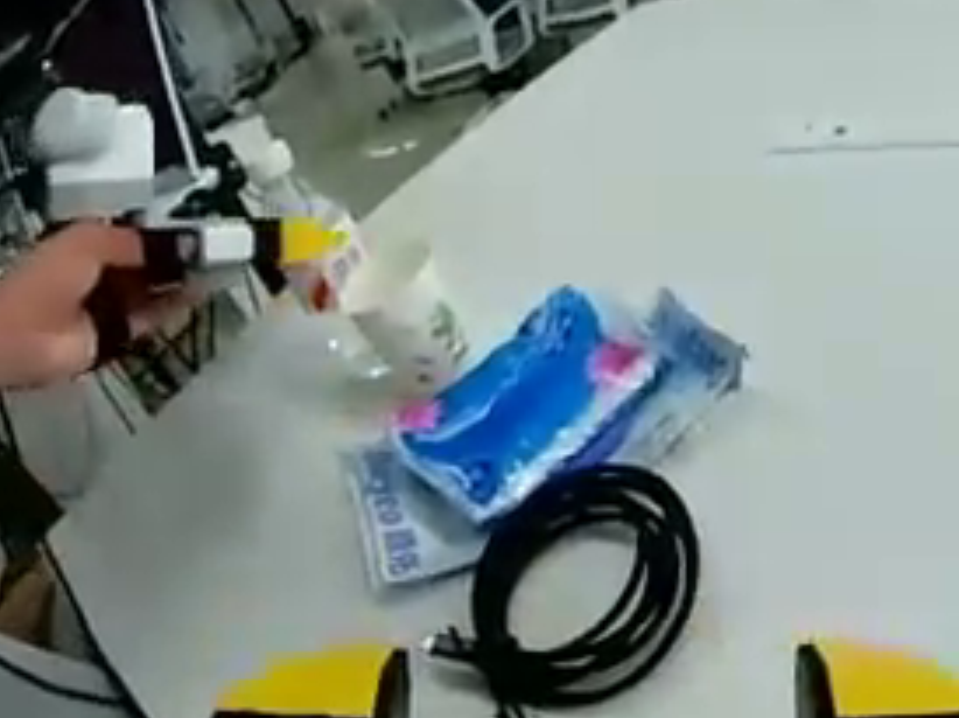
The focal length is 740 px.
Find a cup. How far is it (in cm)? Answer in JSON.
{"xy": [411, 341], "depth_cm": 43.1}
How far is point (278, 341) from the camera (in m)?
0.62
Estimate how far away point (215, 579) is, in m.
0.39
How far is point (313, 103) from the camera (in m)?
4.97
